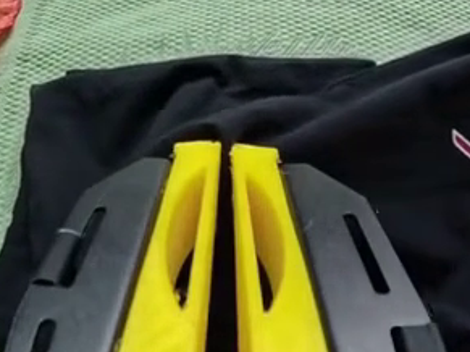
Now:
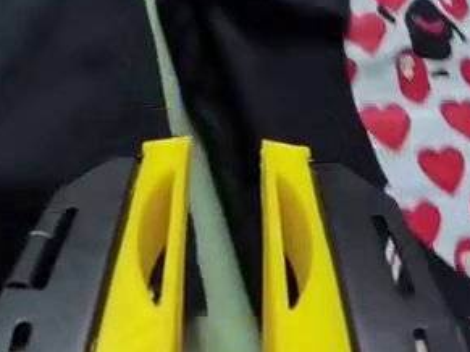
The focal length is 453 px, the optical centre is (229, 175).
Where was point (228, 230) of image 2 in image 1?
out of view
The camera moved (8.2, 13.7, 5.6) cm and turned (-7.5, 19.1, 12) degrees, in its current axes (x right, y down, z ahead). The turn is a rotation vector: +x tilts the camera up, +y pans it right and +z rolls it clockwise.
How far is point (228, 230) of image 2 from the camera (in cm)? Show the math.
Match in image 1: out of view, so can't triangulate
Depth ≈ 28.3 cm
